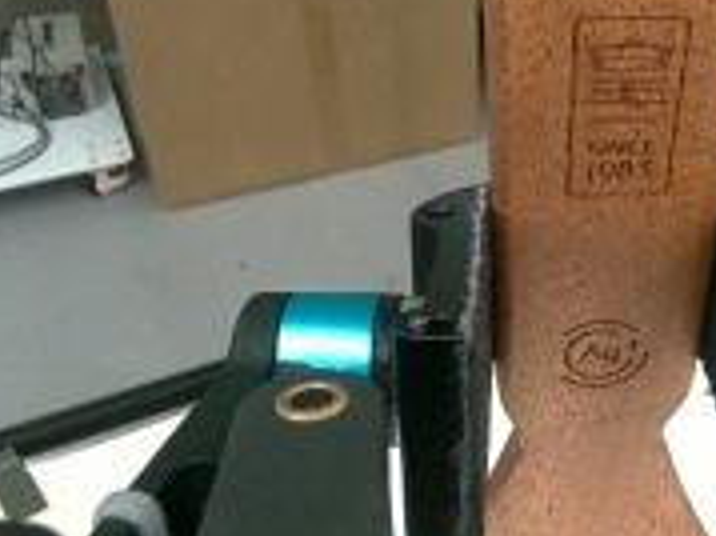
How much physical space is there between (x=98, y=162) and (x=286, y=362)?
75.25 inches

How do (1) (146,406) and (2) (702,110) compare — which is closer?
(2) (702,110)

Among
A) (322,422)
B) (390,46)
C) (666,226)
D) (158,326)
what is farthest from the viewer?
(390,46)

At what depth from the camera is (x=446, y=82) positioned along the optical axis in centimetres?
191.2

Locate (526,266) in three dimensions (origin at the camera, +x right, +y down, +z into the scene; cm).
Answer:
(1.8, 0.0, 9.4)

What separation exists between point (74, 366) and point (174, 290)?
0.732 ft

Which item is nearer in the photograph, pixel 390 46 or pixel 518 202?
pixel 518 202

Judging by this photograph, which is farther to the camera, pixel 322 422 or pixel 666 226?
pixel 666 226

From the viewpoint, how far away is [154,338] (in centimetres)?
158.1

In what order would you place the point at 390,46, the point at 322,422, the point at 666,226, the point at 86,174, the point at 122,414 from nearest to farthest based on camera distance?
the point at 322,422, the point at 666,226, the point at 122,414, the point at 390,46, the point at 86,174

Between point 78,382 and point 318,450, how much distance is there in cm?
152.1

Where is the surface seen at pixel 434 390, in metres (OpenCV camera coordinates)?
(0.007, 0.011, 0.077)

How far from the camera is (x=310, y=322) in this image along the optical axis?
0.088m

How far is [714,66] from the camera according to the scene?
0.082m

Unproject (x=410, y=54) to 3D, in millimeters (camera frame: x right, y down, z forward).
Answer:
(115, -458, 1847)

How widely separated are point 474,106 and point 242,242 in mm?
616

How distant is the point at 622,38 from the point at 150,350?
1.530 m

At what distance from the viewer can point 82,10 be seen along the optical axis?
2.323 metres

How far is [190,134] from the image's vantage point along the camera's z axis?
181.1 centimetres

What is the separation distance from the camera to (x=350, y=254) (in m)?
1.719

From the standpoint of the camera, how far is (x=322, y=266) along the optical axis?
66.78 inches

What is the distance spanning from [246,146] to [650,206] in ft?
5.919

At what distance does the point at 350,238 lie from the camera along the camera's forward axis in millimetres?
1758
